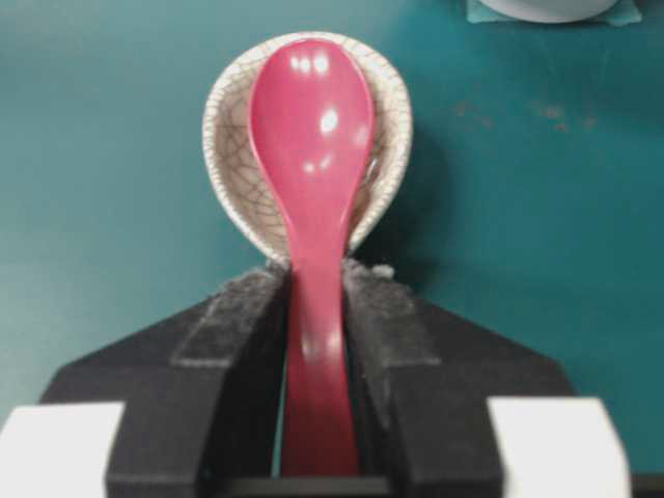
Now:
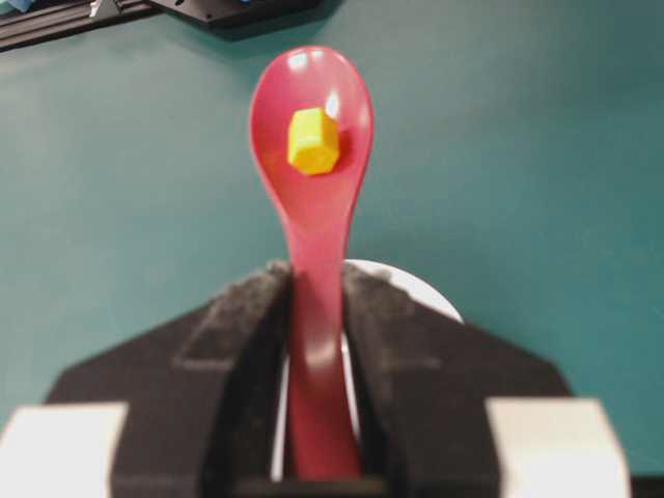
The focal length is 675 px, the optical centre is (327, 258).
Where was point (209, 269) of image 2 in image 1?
out of view
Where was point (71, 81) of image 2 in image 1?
out of view
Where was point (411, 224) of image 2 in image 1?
out of view
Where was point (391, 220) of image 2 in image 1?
out of view
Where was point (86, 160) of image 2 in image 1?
out of view
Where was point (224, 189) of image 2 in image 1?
out of view
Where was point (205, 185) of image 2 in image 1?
out of view
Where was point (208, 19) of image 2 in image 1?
out of view
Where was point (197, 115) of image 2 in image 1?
out of view
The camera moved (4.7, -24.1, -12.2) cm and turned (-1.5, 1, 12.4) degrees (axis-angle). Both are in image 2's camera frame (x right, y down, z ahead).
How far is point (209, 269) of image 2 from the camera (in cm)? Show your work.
In image 1: out of view, so can't triangulate
Depth by eye ≈ 46.7 cm
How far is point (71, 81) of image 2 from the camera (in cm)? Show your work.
In image 1: out of view, so can't triangulate
Depth by eye ≈ 58.3 cm
